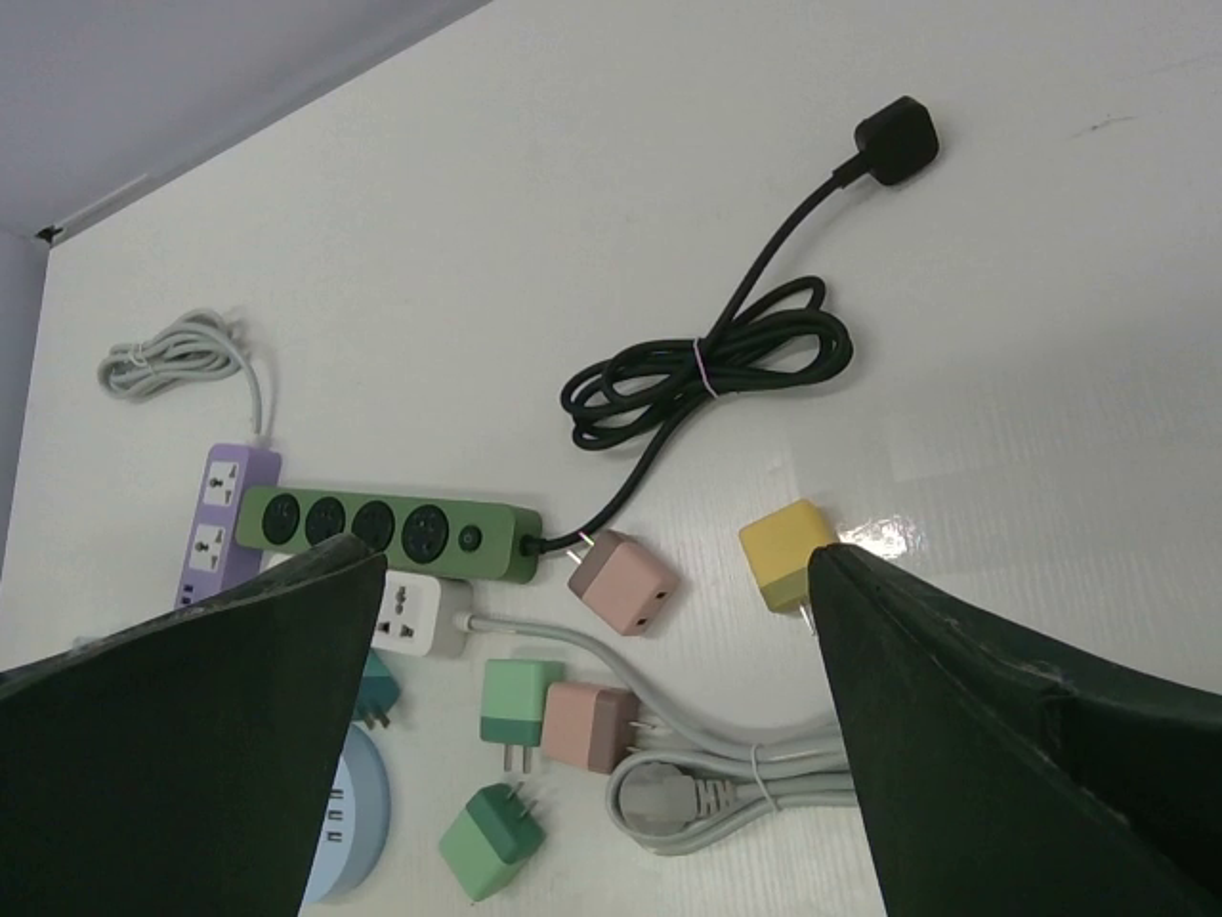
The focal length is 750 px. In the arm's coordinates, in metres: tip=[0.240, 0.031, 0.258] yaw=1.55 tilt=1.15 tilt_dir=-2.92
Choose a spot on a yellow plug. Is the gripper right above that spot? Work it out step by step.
Yellow plug: pixel (778, 543)
Going straight down, the gripper lands at: (842, 592)
Gap right in the picture ~ -0.024 m
Gap up in the picture ~ 0.022 m
Picture right, in the arm's axes = (cos(yaw), sin(yaw)) = (cos(1.55), sin(1.55)) = (0.021, 1.000)
Picture up, in the arm's axes = (-sin(yaw), cos(yaw)) = (-1.000, 0.021)
Move = gap right * picture right + gap up * picture up = -0.024 * (0.021, 1.000) + 0.022 * (-1.000, 0.021) = (-0.023, -0.024) m
Goal = tip + move = (0.240, 0.031) + (-0.023, -0.024) = (0.217, 0.007) m
Length of the move = sqrt((-0.023)**2 + (-0.024)**2) = 0.033 m
Lined up (within 0.02 m)? 0.033 >= 0.02, so no
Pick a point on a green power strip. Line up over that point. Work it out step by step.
Green power strip: pixel (451, 539)
Going straight down, the gripper lands at: (842, 592)
Gap right in the picture ~ -0.223 m
Gap up in the picture ~ 0.032 m
Picture right, in the arm's axes = (cos(yaw), sin(yaw)) = (cos(1.55), sin(1.55)) = (0.021, 1.000)
Picture up, in the arm's axes = (-sin(yaw), cos(yaw)) = (-1.000, 0.021)
Move = gap right * picture right + gap up * picture up = -0.223 * (0.021, 1.000) + 0.032 * (-1.000, 0.021) = (-0.037, -0.222) m
Goal = tip + move = (0.240, 0.031) + (-0.037, -0.222) = (0.203, -0.191) m
Length of the move = sqrt((-0.037)**2 + (-0.222)**2) = 0.225 m
Lined up before moving (within 0.02 m)? 0.225 >= 0.02, so no
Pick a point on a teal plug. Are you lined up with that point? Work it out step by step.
Teal plug: pixel (489, 841)
Going straight down, the gripper lands at: (842, 592)
Gap right in the picture ~ -0.186 m
Gap up in the picture ~ -0.132 m
Picture right, in the arm's axes = (cos(yaw), sin(yaw)) = (cos(1.55), sin(1.55)) = (0.021, 1.000)
Picture up, in the arm's axes = (-sin(yaw), cos(yaw)) = (-1.000, 0.021)
Move = gap right * picture right + gap up * picture up = -0.186 * (0.021, 1.000) + (-0.132) * (-1.000, 0.021) = (0.128, -0.189) m
Goal = tip + move = (0.240, 0.031) + (0.128, -0.189) = (0.368, -0.158) m
Length of the move = sqrt(0.128**2 + (-0.189)**2) = 0.228 m
Lined up (within 0.02 m)? 0.228 >= 0.02, so no
